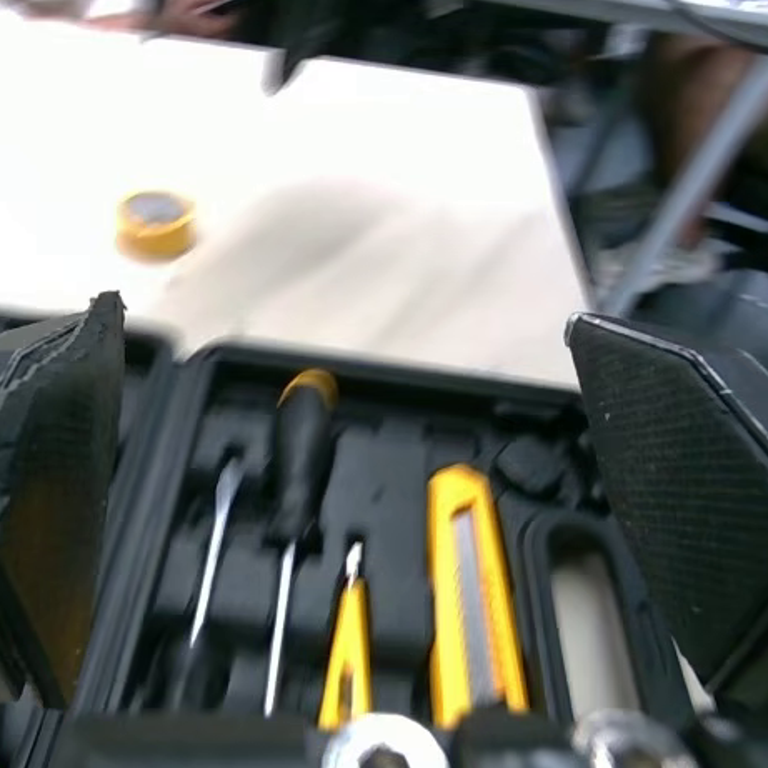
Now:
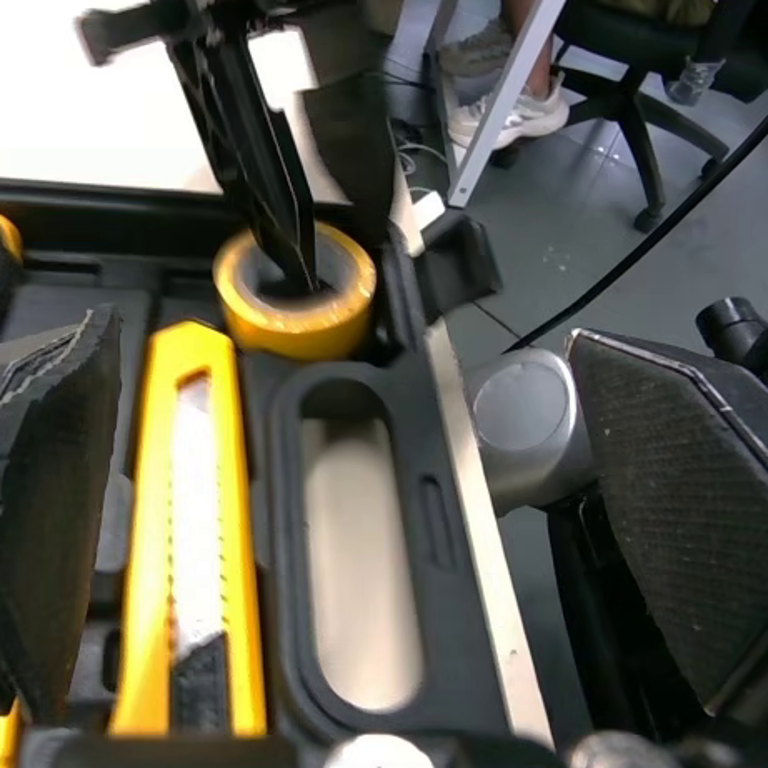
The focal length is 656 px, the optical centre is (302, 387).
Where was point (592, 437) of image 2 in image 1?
on the gripper
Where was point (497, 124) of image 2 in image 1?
[642, 267]
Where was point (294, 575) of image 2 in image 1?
[550, 665]
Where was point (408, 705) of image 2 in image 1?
out of view
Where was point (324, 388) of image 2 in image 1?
[563, 528]
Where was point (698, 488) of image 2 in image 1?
on the gripper
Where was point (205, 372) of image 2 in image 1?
[470, 507]
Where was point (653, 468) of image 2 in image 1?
on the gripper
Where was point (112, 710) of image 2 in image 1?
hidden
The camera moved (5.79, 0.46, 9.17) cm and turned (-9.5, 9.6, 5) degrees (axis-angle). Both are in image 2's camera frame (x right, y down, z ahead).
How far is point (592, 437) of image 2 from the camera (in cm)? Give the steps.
In image 1: it moves with the camera, so can't triangulate
Estimated depth ≈ 9.4 cm
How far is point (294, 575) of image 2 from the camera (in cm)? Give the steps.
In image 1: (550, 665)
Lens distortion: small
Corrected for the turn = (550, 665) rotated by (9.5, -9.6, -5) degrees = (438, 519)
Disparity in x = 438 − 294 = 144 px
Pixels from centre = 438 − 302 = 136 px
Depth = (focal length × move right − pixels from centre × move ahead) ÷ disparity = (656 × 5.79 − 136 × 9.17) ÷ 144 = (3798.24 − 1247.12) ÷ 144 = 2551.12 ÷ 144 = 17.7 cm
